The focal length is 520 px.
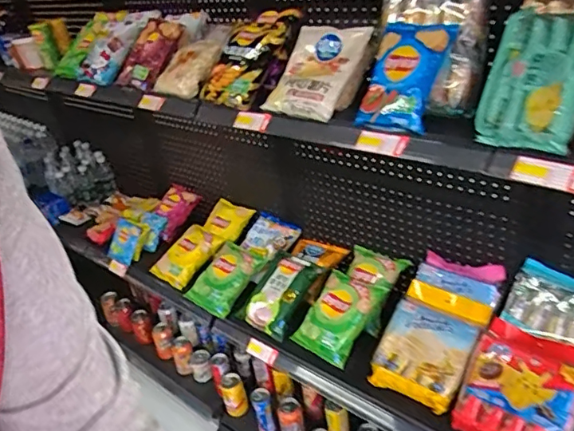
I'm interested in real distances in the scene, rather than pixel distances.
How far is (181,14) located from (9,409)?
1285mm

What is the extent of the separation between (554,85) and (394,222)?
0.615m

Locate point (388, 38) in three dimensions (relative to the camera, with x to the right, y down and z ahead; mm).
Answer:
(176, -306, 907)

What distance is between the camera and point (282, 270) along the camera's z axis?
1.375 metres

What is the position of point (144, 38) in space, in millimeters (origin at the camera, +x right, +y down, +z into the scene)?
(-378, -469, 1389)

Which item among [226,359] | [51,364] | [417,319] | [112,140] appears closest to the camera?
[51,364]

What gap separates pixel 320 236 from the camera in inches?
58.46

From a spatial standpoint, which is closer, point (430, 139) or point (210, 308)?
point (430, 139)

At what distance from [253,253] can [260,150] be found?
29.3 cm

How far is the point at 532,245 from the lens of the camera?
3.540 feet

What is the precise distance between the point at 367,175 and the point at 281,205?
34.9 centimetres

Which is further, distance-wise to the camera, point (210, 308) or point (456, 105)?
point (210, 308)

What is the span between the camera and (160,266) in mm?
1562

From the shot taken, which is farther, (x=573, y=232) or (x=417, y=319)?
(x=417, y=319)

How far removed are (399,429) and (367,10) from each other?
84.8cm

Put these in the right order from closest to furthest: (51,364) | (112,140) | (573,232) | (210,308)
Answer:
(51,364) < (573,232) < (210,308) < (112,140)

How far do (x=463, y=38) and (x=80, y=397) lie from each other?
792mm

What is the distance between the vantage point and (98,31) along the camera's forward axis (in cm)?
153.9

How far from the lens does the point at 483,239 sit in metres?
1.142

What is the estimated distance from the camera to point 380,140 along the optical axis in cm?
89.4

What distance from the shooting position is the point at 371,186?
128.2 cm

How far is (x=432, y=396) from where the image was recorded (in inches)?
40.85

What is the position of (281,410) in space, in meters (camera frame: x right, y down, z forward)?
(-0.013, 0.504, 1.350)
